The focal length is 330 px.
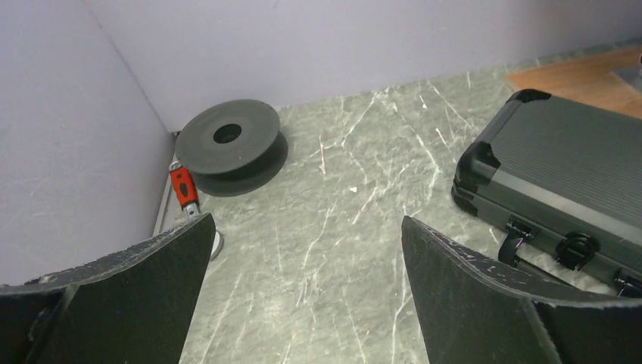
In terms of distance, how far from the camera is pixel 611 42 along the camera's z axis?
27.73 inches

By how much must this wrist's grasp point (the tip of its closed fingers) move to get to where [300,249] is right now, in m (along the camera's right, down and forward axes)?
(-0.023, 0.083, 0.351)

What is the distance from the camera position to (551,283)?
0.078 metres

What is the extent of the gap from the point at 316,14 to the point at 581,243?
0.543 meters

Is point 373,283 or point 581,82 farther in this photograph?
point 581,82

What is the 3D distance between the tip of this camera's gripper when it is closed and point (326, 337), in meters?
0.319

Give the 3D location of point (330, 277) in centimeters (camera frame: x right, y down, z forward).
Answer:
(1.5, 13.2, 46.5)

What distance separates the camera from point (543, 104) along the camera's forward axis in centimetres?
47.7

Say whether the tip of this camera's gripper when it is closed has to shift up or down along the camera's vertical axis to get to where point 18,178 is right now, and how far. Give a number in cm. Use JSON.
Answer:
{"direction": "up", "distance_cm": 2.4}

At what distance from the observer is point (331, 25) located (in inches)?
24.49

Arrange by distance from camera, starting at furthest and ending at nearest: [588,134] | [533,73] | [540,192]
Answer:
[533,73]
[588,134]
[540,192]

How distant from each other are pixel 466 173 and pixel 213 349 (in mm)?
408

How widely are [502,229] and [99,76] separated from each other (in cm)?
68.3

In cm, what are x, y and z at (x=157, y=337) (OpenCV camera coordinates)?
(-4.9, 4.6, 9.8)

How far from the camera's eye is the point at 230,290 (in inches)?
18.75

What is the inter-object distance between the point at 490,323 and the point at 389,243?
421 mm

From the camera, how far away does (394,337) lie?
402 mm

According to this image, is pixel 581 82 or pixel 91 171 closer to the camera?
pixel 91 171

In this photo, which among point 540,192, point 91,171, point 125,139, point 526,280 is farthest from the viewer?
point 125,139

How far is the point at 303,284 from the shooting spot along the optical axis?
1.522 feet

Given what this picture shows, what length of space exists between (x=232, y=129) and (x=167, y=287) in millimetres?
551

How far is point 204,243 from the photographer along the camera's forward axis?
13.7 cm

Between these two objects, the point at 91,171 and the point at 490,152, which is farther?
the point at 91,171

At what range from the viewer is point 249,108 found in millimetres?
640

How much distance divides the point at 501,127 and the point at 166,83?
63.1 centimetres

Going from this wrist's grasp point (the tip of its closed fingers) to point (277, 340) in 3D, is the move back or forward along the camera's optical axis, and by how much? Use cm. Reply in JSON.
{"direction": "forward", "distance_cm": 27.1}

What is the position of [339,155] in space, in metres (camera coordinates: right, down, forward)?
(0.036, -0.053, 0.616)
